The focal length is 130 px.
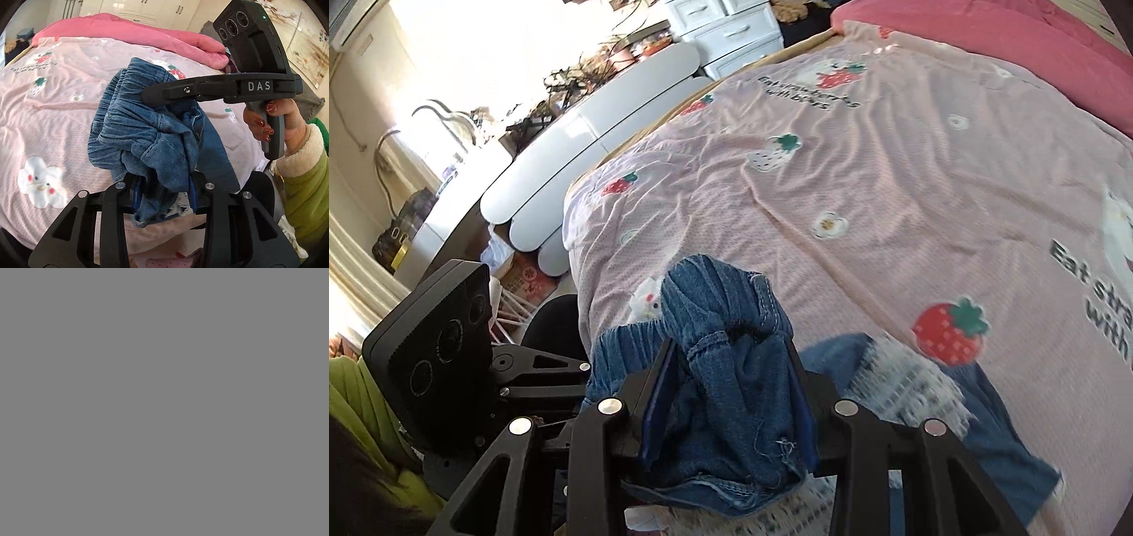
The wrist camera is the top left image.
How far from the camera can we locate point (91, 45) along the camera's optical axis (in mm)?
412

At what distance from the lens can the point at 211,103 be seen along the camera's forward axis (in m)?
0.406

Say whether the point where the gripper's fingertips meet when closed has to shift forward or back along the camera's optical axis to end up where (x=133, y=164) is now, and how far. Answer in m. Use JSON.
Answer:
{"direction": "back", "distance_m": 0.042}

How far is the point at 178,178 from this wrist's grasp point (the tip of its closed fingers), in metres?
0.042

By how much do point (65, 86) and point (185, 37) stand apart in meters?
1.124

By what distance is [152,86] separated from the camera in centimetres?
10.0

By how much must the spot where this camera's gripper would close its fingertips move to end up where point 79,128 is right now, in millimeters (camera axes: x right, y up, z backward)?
(-144, 40, -52)

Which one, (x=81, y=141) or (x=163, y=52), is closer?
(x=81, y=141)

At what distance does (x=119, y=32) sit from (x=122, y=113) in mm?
724

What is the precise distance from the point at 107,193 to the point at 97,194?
11 mm

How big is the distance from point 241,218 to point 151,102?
0.347ft

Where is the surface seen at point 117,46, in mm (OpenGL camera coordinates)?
(-218, 397, -468)

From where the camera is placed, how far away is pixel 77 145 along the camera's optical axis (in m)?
0.165

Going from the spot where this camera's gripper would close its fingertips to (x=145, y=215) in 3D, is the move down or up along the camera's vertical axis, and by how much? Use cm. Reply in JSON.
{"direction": "down", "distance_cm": 4.6}

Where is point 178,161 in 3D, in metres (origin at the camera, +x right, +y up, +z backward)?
(0.011, -0.021, -0.091)

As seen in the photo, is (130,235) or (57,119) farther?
(57,119)

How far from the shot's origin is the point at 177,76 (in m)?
0.454

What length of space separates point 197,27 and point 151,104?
302.2 centimetres

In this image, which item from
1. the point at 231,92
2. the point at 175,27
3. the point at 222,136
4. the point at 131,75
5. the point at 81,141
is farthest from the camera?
the point at 175,27

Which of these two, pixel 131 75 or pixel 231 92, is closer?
pixel 231 92

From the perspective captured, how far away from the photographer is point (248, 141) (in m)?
0.338

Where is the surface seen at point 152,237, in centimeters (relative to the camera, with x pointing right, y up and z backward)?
(-1.6, -14.2, -12.7)

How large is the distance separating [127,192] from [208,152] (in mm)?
188

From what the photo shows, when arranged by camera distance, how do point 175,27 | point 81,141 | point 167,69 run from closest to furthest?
point 81,141
point 167,69
point 175,27

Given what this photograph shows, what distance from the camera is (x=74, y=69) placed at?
27.5 centimetres

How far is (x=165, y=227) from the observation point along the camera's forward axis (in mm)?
142

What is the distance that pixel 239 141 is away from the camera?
320mm
